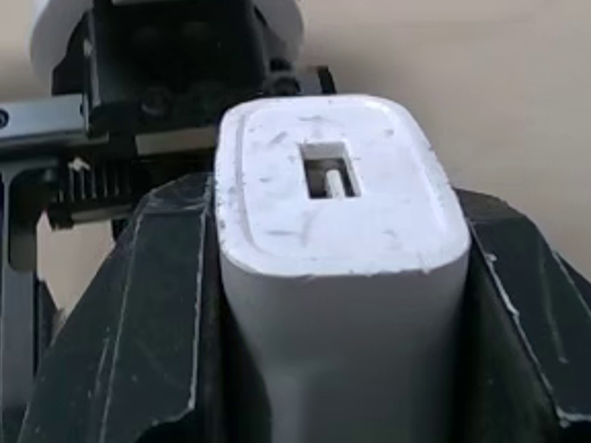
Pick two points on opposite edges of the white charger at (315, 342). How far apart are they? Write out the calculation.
Physical size ≈ 1.8 cm
Edge pixels: (241, 342), (452, 342)
Apparent size = 452 - 241 = 211 px
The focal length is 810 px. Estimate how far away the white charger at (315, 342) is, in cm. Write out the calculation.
Depth = focal length × physical size / apparent size = 810 × 1.8 / 211 = 6.9 cm
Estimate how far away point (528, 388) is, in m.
0.060
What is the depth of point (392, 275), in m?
0.065
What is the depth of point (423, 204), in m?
0.073
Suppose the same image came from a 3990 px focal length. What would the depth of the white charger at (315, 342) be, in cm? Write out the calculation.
Depth = focal length × physical size / apparent size = 3990 × 1.8 / 211 = 34.0 cm
